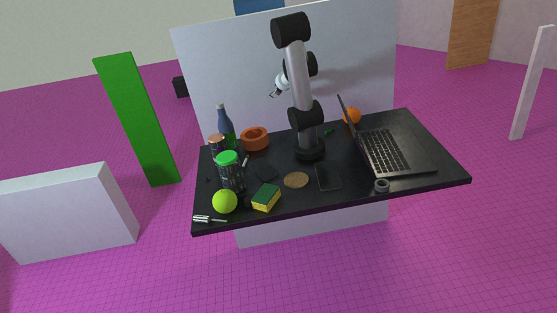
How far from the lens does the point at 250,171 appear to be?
1320 mm

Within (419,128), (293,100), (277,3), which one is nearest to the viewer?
(293,100)

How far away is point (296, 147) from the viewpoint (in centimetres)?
134.0

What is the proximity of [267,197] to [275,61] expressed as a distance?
672 mm

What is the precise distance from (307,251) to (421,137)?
3.396 ft

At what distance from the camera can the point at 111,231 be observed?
88.06 inches

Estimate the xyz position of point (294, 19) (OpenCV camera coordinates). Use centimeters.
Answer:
(5.2, -43.0, 110.0)

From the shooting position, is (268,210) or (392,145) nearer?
(268,210)

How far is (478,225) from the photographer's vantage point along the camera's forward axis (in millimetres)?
2036

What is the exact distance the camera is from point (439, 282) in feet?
5.85

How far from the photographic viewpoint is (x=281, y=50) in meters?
1.50

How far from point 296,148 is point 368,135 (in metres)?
0.29

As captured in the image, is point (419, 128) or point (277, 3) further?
point (277, 3)

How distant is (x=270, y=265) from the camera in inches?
79.62

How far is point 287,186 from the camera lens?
121.1 cm

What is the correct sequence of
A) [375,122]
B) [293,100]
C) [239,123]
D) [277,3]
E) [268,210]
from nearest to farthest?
[268,210]
[293,100]
[375,122]
[239,123]
[277,3]

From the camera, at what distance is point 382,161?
1.23 m

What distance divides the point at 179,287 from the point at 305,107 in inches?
53.45

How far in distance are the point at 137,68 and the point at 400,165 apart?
181.0 centimetres

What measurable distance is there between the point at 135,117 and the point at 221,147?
1.39m

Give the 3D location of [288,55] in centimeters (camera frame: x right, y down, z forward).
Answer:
(3.2, -33.2, 115.2)

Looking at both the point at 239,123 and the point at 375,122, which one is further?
the point at 239,123

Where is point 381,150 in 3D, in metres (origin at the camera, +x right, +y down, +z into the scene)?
(0.376, -0.022, 1.283)
